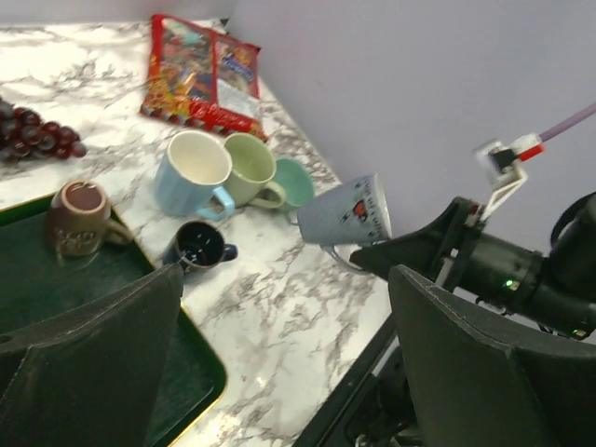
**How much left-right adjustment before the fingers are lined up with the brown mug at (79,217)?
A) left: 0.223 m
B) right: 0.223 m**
A

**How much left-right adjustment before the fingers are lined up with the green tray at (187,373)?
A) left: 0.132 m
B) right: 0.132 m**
A

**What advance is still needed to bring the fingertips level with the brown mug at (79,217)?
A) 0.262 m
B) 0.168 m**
B

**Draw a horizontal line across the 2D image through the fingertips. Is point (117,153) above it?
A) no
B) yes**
B

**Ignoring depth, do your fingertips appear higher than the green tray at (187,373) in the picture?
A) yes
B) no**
A

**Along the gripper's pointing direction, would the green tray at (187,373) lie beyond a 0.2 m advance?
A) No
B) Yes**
A

